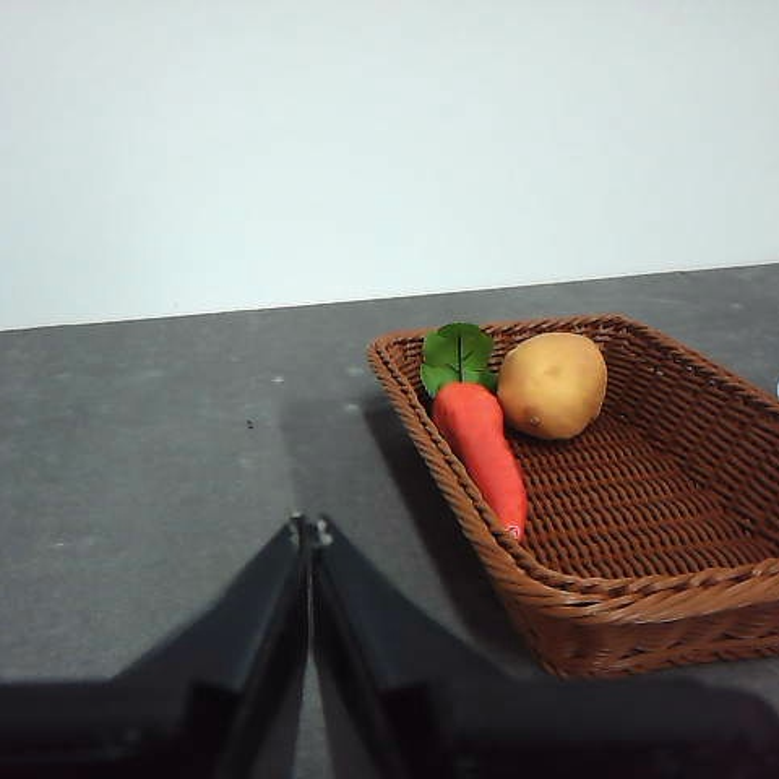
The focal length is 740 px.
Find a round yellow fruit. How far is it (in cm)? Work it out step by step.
Location: (554, 374)
Edge pixels: (499, 386), (606, 386)
Span in the image = 606 - 499 = 107 px
Physical span ≈ 6.4 cm
Distance from the camera = focal length × physical span / span in the image = 740 × 6.4 / 107 = 44.3 cm
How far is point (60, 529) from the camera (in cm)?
42.1
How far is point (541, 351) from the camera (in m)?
0.456
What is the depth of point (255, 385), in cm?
60.0
